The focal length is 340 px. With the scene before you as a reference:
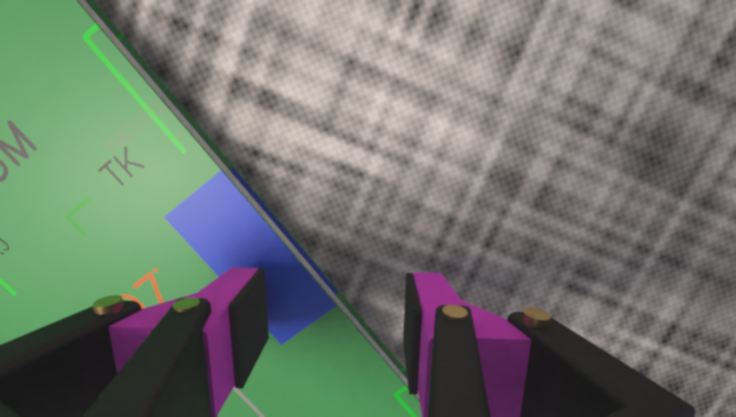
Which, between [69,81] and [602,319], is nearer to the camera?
[69,81]

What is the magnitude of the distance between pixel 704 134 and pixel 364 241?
103 millimetres

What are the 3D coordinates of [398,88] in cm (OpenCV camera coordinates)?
(0.9, -3.3, 9.5)

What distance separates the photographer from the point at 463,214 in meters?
0.103

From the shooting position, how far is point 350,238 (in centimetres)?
10.4

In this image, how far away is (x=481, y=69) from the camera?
0.309 feet

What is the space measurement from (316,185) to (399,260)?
3.4 cm

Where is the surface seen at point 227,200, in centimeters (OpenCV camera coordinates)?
(-3.7, -0.2, 9.1)

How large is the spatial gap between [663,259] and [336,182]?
10.4 centimetres

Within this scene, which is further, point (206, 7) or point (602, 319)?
point (602, 319)

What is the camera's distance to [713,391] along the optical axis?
0.383 ft

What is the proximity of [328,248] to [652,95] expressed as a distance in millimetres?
102

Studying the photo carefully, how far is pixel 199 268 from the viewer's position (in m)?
0.095

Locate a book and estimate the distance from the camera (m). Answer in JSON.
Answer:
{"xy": [156, 217], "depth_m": 0.092}

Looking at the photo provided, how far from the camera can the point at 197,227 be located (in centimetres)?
9.3

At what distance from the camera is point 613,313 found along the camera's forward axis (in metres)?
0.110

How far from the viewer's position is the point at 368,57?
0.093 meters
